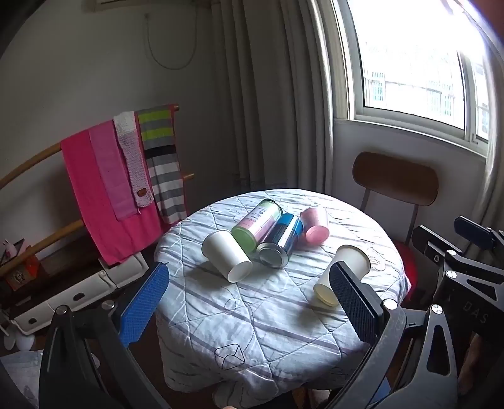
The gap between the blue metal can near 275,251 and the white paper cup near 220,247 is 25 mm.
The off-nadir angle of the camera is 62°.
